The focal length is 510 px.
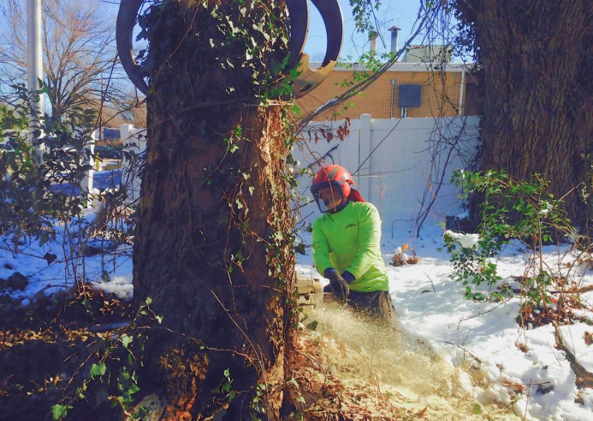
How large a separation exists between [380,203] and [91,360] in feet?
22.3

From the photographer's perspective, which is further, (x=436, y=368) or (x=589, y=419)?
(x=436, y=368)

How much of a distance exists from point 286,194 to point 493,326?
2.83 metres

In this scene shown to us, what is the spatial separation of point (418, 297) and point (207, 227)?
3715mm

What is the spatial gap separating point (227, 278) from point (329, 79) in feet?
60.9

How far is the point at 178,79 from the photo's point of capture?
8.68 ft

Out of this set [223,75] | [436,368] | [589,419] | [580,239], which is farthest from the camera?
[580,239]

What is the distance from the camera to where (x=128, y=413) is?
98.1 inches

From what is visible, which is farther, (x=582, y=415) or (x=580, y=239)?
(x=580, y=239)

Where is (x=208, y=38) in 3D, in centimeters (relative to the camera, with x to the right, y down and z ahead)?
(-44, -85, 254)

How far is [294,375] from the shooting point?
2.92 metres

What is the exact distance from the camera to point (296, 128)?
9.69 feet

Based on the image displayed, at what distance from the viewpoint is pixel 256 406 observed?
8.66 feet

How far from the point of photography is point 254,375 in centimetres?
274

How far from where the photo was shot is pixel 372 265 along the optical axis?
4398mm

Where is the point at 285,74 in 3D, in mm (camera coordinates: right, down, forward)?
(-56, -715, 2693)

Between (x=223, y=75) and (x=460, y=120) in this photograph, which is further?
(x=460, y=120)

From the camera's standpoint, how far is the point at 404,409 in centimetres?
320

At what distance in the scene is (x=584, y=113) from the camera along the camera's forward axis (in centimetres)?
694

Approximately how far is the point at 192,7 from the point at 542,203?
337cm

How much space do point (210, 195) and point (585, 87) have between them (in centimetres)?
626

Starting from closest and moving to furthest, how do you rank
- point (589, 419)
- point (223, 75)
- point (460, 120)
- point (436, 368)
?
point (223, 75) < point (589, 419) < point (436, 368) < point (460, 120)

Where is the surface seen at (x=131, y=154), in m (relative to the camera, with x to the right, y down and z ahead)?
(-1.12, -0.38, 3.47)
